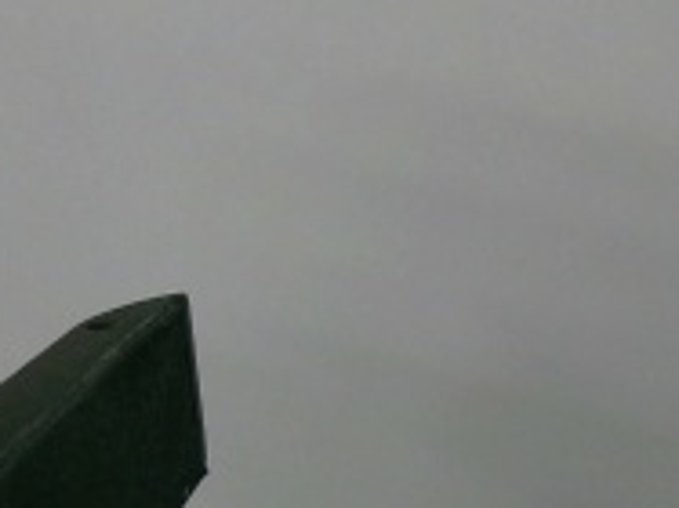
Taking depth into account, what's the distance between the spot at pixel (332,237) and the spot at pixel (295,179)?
About 1.8 cm
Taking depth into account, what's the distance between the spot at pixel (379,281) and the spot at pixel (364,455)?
About 3.7 cm
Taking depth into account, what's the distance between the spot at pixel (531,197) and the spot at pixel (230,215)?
About 6.6 cm
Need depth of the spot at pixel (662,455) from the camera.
About 13.7 cm
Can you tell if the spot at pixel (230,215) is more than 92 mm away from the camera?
Yes
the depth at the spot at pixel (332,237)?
About 17.2 cm
